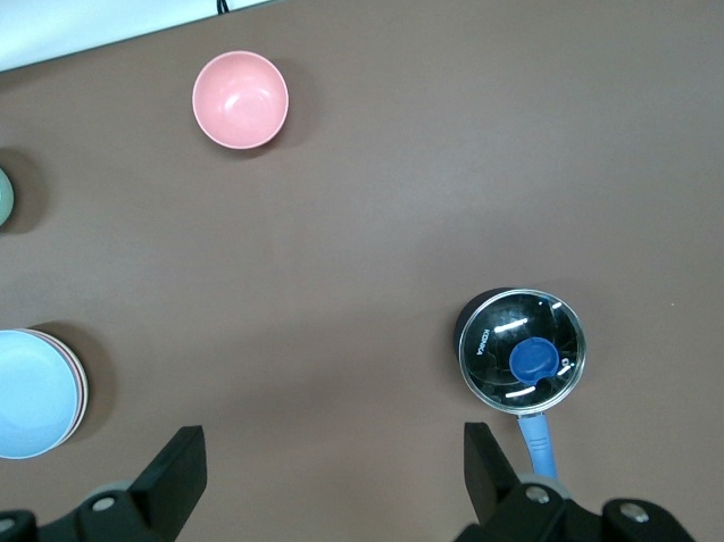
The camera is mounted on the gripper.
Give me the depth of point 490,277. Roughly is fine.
It's 666 mm away.
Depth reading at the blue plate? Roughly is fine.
The camera is 681 mm from the blue plate.
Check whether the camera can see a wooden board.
Nope
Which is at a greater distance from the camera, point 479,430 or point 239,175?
That would be point 239,175.
